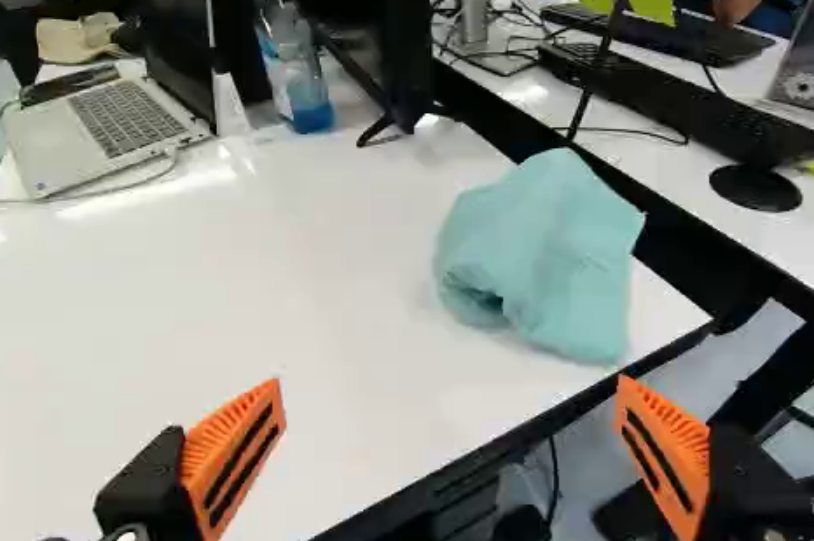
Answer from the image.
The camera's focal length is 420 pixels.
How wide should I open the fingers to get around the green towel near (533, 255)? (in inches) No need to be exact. 7
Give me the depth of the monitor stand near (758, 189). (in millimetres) 451
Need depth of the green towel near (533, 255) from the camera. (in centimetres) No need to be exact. 36
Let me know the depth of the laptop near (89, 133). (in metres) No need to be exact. 0.57
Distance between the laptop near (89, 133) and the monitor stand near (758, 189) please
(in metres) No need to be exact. 0.86
